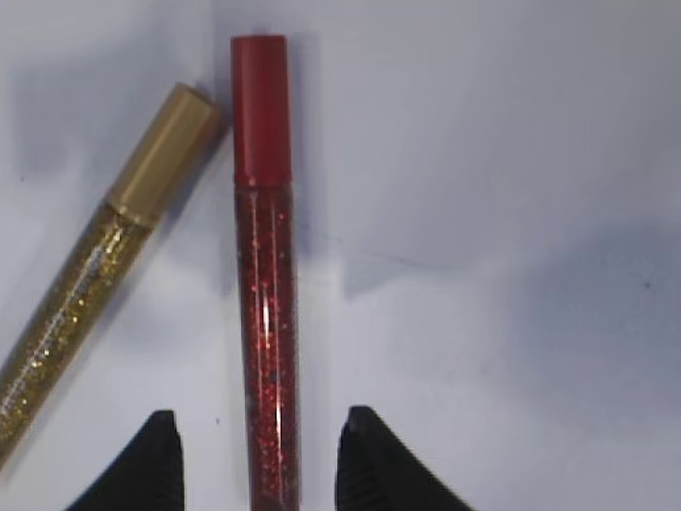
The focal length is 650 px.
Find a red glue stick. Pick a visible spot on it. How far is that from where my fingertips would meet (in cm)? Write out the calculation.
Where the fingertips would meet: pixel (256, 426), depth ≈ 12.1 cm
Red glue stick: pixel (268, 304), depth ≈ 16.0 cm
Ahead = object depth - fingertip depth = 16.0 - 12.1 = 3.9 cm
Right of the fingertips ≈ 0.2 cm
Down from the fingertips ≈ -2.2 cm
Total distance = √(ahead² + right² + down²) = √(3.9² + 0.2² + (-2.2)²) = 4.5 cm
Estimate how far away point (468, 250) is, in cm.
16.2
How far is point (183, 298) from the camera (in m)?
0.171
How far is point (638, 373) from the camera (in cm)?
16.9
